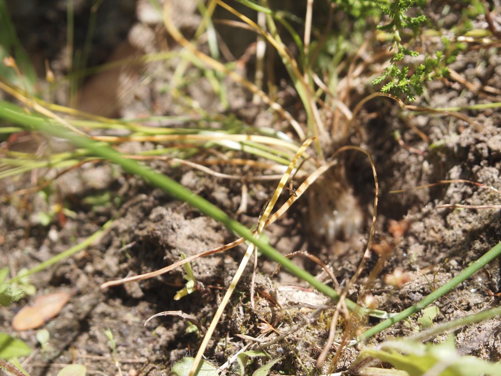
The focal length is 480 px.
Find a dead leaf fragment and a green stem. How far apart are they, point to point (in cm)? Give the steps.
Dead leaf fragment: pixel (40, 311), depth: about 12.6 cm
Green stem: pixel (63, 254), depth: about 12.7 cm
Gap in the image plane: about 1.6 cm
Depth gap = 12.7 - 12.6 = 0.1 cm
Distance = sqrt(gap in the image plane^2 + depth gap^2) = sqrt(1.6^2 + 0.1^2) = 1.6 cm
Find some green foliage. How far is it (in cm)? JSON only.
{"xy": [188, 279], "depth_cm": 10.7}
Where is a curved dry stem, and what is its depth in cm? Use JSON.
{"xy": [233, 243], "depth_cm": 10.7}
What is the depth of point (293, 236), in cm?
12.8
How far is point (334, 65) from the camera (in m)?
0.139
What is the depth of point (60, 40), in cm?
17.3
